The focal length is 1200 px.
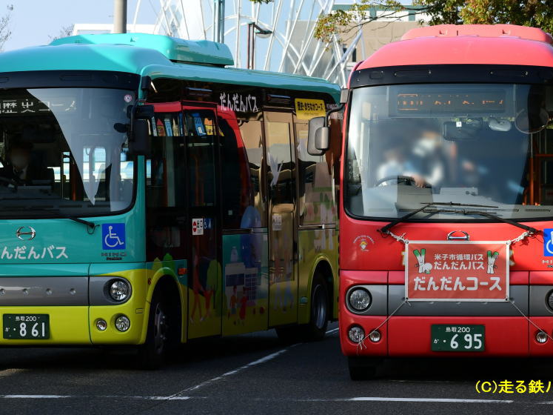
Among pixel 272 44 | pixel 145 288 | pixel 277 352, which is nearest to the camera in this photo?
pixel 145 288

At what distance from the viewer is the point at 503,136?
10.5m

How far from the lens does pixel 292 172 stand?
1509cm

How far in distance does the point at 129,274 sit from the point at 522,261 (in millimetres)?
3625

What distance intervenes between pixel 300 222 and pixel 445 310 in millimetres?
5179

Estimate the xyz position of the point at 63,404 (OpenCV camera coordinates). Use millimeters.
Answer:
(-1709, 1582, 9584)

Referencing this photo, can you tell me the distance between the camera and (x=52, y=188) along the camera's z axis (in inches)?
451

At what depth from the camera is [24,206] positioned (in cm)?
1152

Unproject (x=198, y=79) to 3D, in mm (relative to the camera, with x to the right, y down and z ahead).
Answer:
(-840, -1380, 12946)

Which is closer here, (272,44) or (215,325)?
(215,325)

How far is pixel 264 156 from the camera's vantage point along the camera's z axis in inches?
564

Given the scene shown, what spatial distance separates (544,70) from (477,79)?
22.9 inches

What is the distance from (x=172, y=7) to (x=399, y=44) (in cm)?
6789

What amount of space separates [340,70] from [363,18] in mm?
49632

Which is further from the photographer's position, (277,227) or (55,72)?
(277,227)

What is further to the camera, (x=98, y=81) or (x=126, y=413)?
(x=98, y=81)

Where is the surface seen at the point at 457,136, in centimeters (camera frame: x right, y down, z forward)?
(159, -62, 1058)

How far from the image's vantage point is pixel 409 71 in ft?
35.2

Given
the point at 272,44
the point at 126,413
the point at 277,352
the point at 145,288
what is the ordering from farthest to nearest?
the point at 272,44, the point at 277,352, the point at 145,288, the point at 126,413

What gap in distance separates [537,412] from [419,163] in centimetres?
248

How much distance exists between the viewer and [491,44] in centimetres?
1094

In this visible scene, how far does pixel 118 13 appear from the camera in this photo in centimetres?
1808

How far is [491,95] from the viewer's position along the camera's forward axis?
34.7 feet
